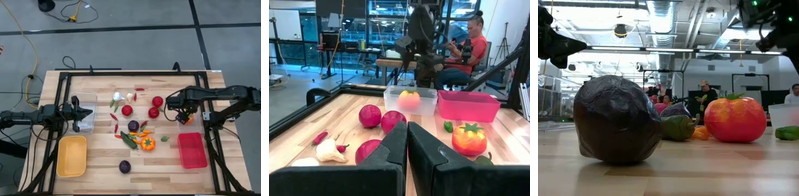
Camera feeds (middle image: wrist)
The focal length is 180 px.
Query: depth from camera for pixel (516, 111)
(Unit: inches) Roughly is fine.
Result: roughly 28 in
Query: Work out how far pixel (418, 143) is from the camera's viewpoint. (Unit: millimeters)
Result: roughly 78 mm
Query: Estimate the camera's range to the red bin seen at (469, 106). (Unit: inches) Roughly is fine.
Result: roughly 23 in
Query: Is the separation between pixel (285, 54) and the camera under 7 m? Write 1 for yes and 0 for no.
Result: 1
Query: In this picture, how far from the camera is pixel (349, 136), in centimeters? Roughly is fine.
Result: roughly 45 cm
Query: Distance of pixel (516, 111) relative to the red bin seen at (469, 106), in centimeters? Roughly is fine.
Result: roughly 26 cm
